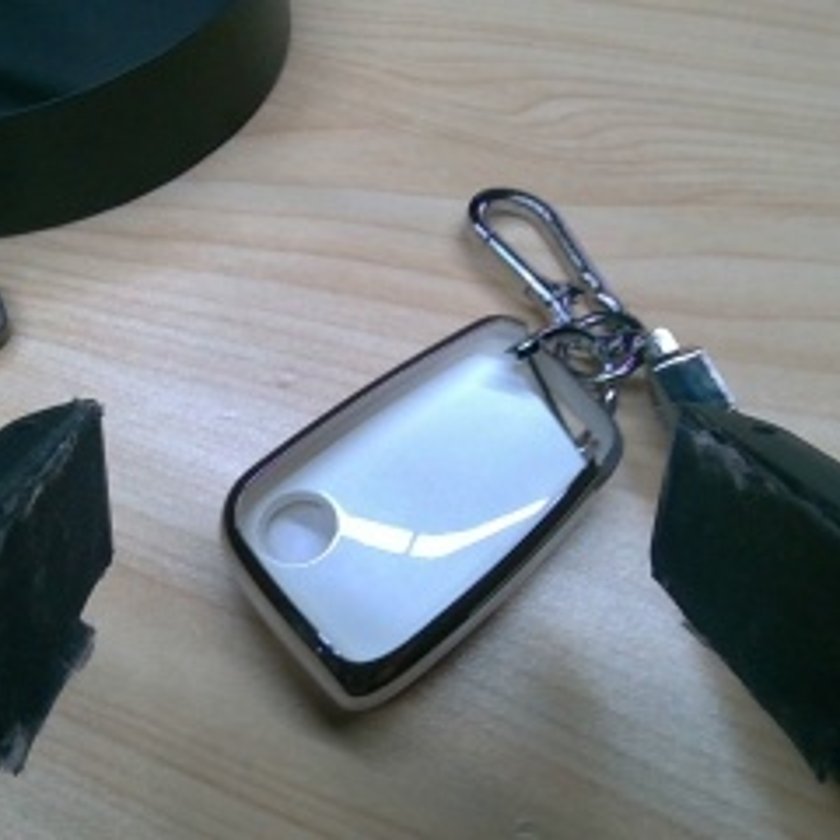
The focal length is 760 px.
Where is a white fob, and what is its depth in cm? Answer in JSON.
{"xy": [421, 509], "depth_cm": 12.2}
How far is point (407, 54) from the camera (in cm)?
20.4
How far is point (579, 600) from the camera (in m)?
0.124
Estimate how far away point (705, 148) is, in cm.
17.9
